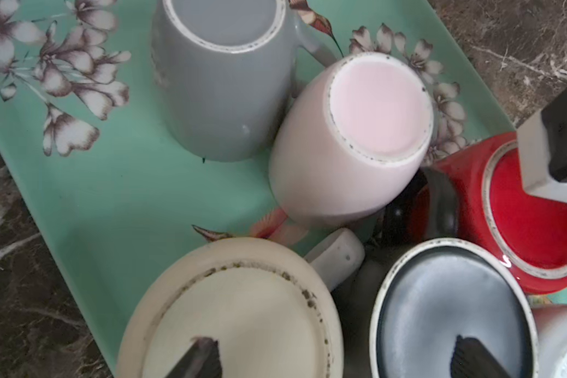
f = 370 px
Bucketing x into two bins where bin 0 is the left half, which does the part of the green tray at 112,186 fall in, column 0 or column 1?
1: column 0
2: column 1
1
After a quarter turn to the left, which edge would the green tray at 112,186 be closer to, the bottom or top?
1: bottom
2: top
1
